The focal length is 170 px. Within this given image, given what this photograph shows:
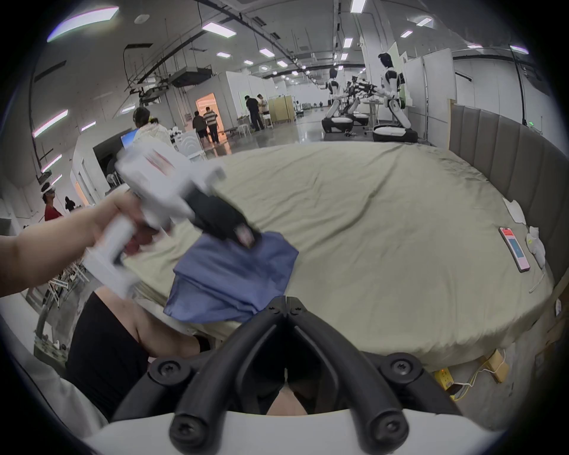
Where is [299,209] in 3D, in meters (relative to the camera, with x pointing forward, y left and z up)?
(0.446, -0.040, 0.048)

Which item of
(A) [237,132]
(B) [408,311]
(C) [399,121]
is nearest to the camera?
(B) [408,311]

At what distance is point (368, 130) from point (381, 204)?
13.593ft

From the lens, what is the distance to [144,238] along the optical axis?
178 millimetres

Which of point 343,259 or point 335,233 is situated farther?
point 335,233

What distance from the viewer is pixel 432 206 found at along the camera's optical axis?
35.3 centimetres

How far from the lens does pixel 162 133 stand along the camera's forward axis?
1150mm

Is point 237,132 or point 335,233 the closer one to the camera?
point 335,233

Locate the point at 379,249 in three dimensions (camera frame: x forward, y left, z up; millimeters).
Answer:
(294, -186, -43)

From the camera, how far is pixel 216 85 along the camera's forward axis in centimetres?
519.8

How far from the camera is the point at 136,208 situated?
15.9cm

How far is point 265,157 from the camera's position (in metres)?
0.933

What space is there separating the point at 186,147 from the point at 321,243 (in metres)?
3.029

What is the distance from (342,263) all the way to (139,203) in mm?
330

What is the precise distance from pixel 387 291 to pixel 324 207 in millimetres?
265

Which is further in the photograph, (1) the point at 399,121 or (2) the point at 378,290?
(1) the point at 399,121

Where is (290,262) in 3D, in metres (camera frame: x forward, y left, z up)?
(0.304, -0.012, -0.063)

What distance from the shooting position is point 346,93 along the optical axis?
2753mm

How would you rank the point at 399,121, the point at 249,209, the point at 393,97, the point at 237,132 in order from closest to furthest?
the point at 249,209, the point at 393,97, the point at 399,121, the point at 237,132

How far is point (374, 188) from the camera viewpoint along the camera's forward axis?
46.5 cm

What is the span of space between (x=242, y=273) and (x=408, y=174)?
0.653 metres

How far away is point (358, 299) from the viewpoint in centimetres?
23.1

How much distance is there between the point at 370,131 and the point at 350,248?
4093mm
